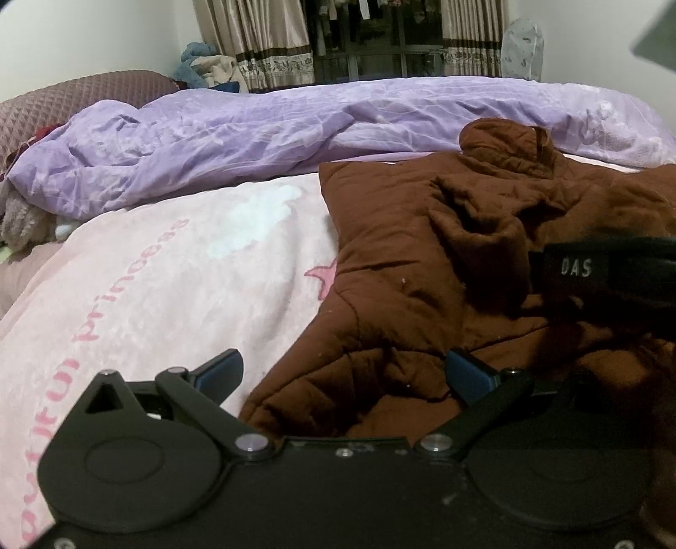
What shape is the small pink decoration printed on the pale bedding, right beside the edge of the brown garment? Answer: A star
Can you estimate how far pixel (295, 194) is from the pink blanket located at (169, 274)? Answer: 6.5 inches
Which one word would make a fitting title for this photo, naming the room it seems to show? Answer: Bedroom
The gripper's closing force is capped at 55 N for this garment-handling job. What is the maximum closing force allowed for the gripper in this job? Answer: The gripper's closing force is capped at 55 N.
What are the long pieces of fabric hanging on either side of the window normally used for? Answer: They are used to cover the window for privacy and to block light.
